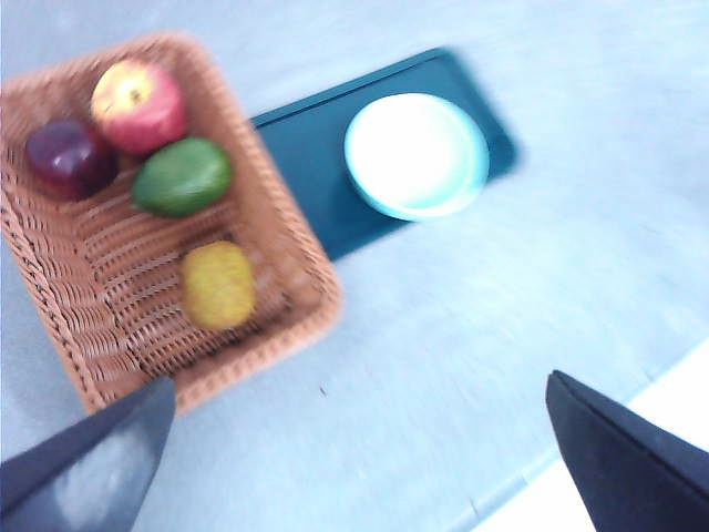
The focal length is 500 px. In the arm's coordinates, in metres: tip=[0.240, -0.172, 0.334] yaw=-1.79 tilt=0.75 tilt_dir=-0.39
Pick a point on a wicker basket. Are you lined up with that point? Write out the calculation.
Wicker basket: pixel (100, 323)
Where the gripper would land, going straight down: (305, 445)
Error right in the image ≈ -0.163 m
Error up in the image ≈ 0.089 m
Image right, in the arm's axes = (cos(yaw), sin(yaw)) = (cos(-1.79), sin(-1.79)) = (-0.217, -0.976)
Image up, in the arm's axes = (-sin(yaw), cos(yaw)) = (0.976, -0.217)
Move = error right × image right + error up × image up = -0.163 × (-0.217, -0.976) + 0.089 × (0.976, -0.217) = (0.122, 0.140) m
Target = tip + move = (0.240, -0.172) + (0.122, 0.140) = (0.362, -0.032) m
Distance to move = √(0.122² + 0.140²) = 0.186 m
Lined up (within 0.02 m)? 0.186 ≥ 0.02, so no
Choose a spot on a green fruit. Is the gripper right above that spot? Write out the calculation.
Green fruit: pixel (182, 175)
Where the gripper would land, going straight down: (305, 445)
Error right in the image ≈ -0.109 m
Error up in the image ≈ 0.200 m
Image right, in the arm's axes = (cos(yaw), sin(yaw)) = (cos(-1.79), sin(-1.79)) = (-0.217, -0.976)
Image up, in the arm's axes = (-sin(yaw), cos(yaw)) = (0.976, -0.217)
Move = error right × image right + error up × image up = -0.109 × (-0.217, -0.976) + 0.200 × (0.976, -0.217) = (0.219, 0.063) m
Target = tip + move = (0.240, -0.172) + (0.219, 0.063) = (0.459, -0.109) m
Distance to move = √(0.219² + 0.063²) = 0.228 m
Lined up (within 0.02 m)? 0.228 ≥ 0.02, so no
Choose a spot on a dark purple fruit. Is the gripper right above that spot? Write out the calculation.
Dark purple fruit: pixel (69, 154)
Where the gripper would land, going straight down: (305, 445)
Error right in the image ≈ -0.191 m
Error up in the image ≈ 0.205 m
Image right, in the arm's axes = (cos(yaw), sin(yaw)) = (cos(-1.79), sin(-1.79)) = (-0.217, -0.976)
Image up, in the arm's axes = (-sin(yaw), cos(yaw)) = (0.976, -0.217)
Move = error right × image right + error up × image up = -0.191 × (-0.217, -0.976) + 0.205 × (0.976, -0.217) = (0.242, 0.142) m
Target = tip + move = (0.240, -0.172) + (0.242, 0.142) = (0.482, -0.030) m
Distance to move = √(0.242² + 0.142²) = 0.281 m
Lined up (within 0.02 m)? 0.281 ≥ 0.02, so no
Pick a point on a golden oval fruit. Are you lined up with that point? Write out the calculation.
Golden oval fruit: pixel (218, 286)
Where the gripper would land, going straight down: (305, 445)
Error right in the image ≈ -0.074 m
Error up in the image ≈ 0.112 m
Image right, in the arm's axes = (cos(yaw), sin(yaw)) = (cos(-1.79), sin(-1.79)) = (-0.217, -0.976)
Image up, in the arm's axes = (-sin(yaw), cos(yaw)) = (0.976, -0.217)
Move = error right × image right + error up × image up = -0.074 × (-0.217, -0.976) + 0.112 × (0.976, -0.217) = (0.125, 0.048) m
Target = tip + move = (0.240, -0.172) + (0.125, 0.048) = (0.365, -0.124) m
Distance to move = √(0.125² + 0.048²) = 0.134 m
Lined up (within 0.02 m)? 0.134 ≥ 0.02, so no
